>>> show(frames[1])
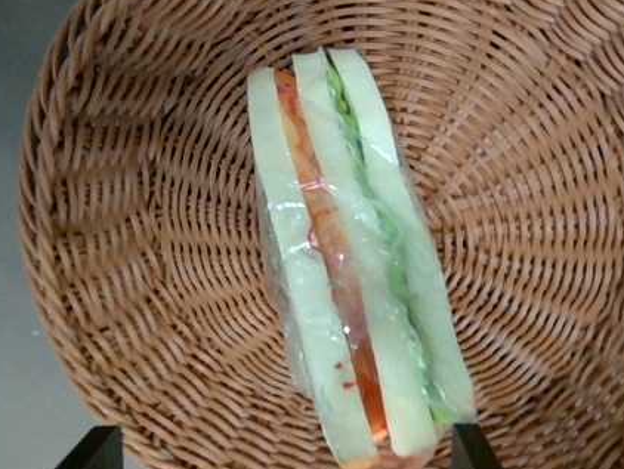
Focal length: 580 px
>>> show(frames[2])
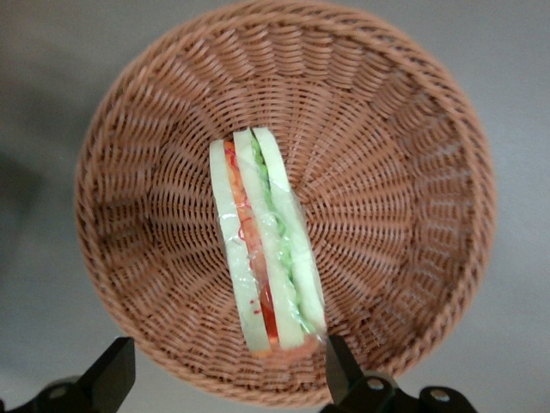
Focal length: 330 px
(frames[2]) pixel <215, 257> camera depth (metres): 0.282
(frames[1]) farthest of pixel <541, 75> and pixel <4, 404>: pixel <4, 404>
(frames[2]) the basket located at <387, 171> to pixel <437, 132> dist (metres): 0.048
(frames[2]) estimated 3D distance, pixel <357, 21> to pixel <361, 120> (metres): 0.071
